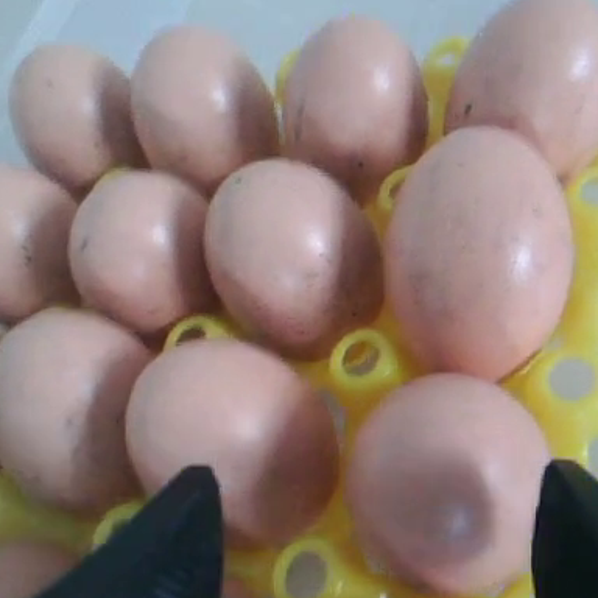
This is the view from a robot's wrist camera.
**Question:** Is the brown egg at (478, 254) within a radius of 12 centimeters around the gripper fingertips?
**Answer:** Yes

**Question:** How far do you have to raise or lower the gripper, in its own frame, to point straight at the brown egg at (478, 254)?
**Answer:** 2.9 centimeters up

